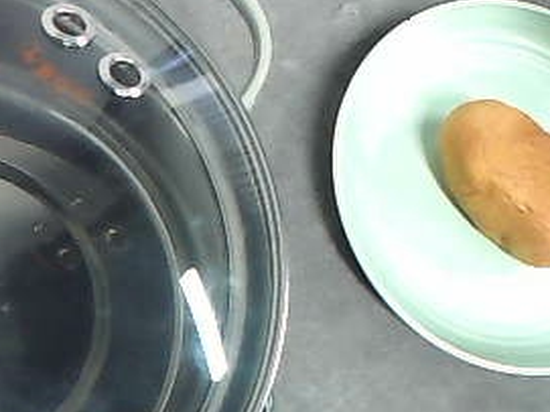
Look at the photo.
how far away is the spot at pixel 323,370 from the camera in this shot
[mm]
448
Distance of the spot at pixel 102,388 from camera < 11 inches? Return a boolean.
false
